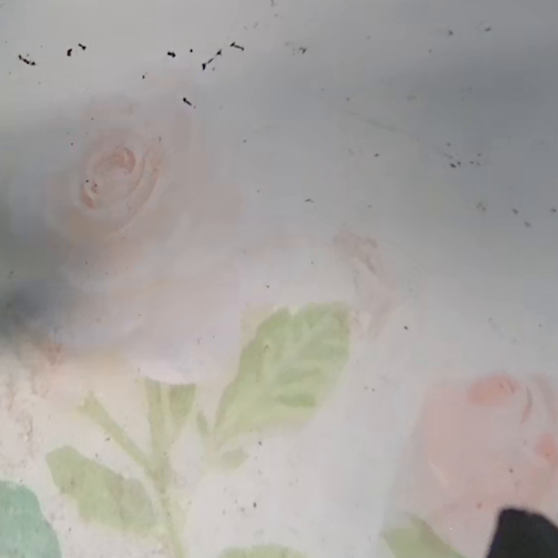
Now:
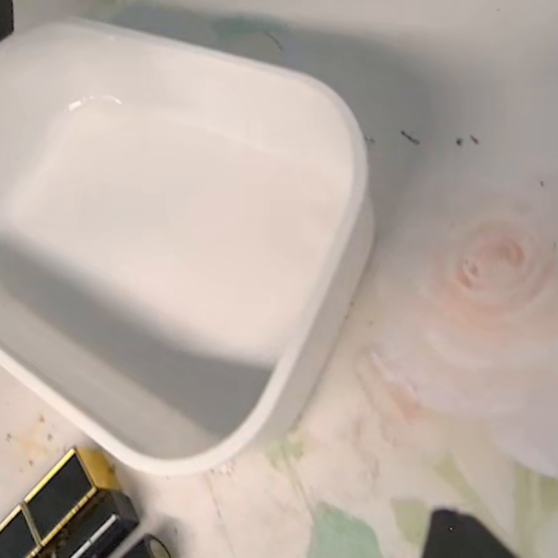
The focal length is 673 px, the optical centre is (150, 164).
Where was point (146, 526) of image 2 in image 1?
out of view
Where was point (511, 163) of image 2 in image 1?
[116, 63]
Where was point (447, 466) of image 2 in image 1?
[90, 404]
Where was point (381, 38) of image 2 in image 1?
out of view
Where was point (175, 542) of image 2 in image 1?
out of view
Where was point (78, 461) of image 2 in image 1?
out of view
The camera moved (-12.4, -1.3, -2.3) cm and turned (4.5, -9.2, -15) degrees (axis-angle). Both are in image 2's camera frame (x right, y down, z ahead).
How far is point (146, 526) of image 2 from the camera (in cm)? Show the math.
Same point in image 1: out of view, so can't triangulate
Depth by eye ≈ 31.5 cm
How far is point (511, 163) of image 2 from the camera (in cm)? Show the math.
Same point in image 1: (116, 63)
Lens distortion: small, but non-square pixels can throw off triangulation
Depth by eye ≈ 30.1 cm
